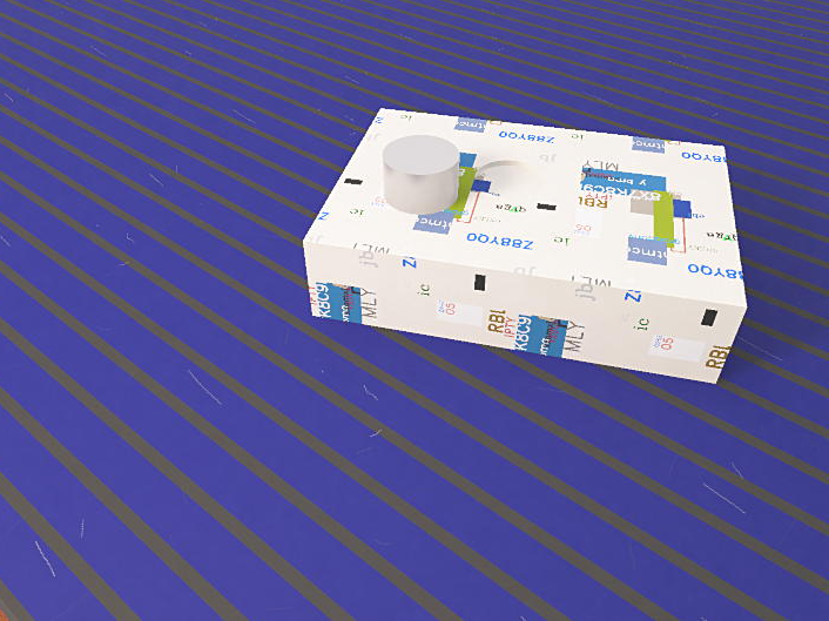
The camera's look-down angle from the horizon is 43 degrees.
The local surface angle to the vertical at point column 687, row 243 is 90 degrees.
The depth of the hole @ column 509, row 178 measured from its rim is 3 mm.
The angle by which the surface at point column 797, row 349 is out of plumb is 90 degrees.
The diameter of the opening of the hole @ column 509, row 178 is 37 mm.
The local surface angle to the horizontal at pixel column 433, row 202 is 90 degrees.
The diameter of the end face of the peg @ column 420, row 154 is 38 mm.
